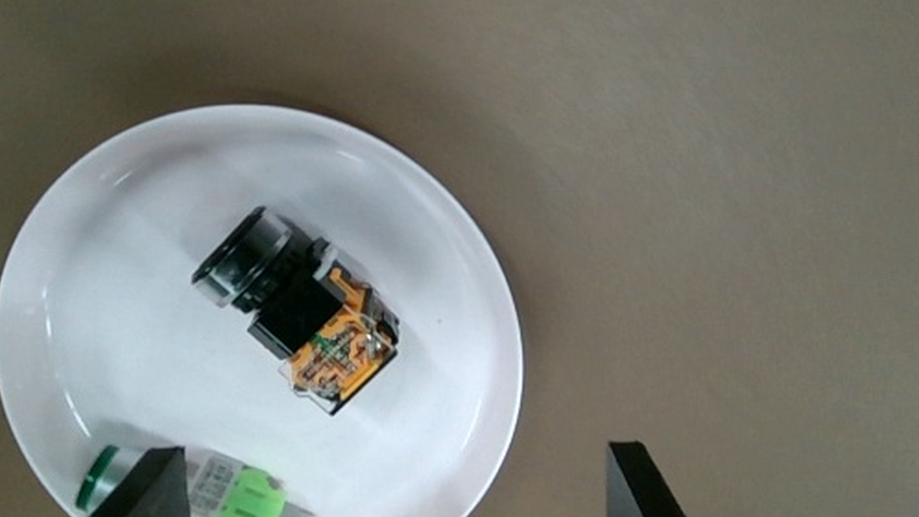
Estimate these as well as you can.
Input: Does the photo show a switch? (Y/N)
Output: Y
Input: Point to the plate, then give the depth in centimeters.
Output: <91, 250>, 25cm
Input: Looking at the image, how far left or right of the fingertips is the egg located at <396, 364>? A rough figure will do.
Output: This image doesn't seem to have an egg in it.
